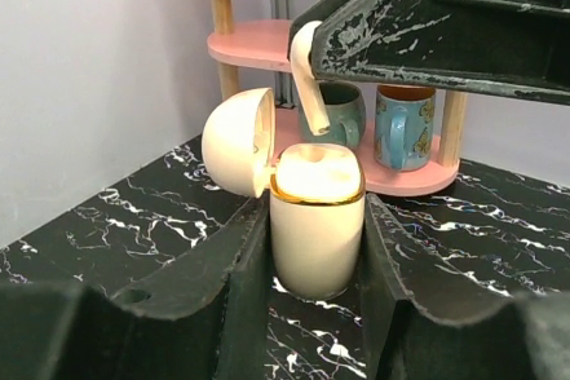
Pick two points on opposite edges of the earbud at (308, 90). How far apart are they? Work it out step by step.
Real size ~ 3.1 cm
Edge pixels: (303, 27), (313, 135)
Apparent size = sqrt((313 - 303)**2 + (135 - 27)**2) = 108 px
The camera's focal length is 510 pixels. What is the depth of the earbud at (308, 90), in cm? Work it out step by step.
Depth = focal length * real size / apparent size = 510 * 3.1 / 108 = 14.6 cm
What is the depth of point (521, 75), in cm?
14.8
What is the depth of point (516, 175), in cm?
78.2
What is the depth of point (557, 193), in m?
0.740
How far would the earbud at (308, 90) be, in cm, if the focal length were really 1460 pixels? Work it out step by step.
Depth = focal length * real size / apparent size = 1460 * 3.1 / 108 = 41.9 cm
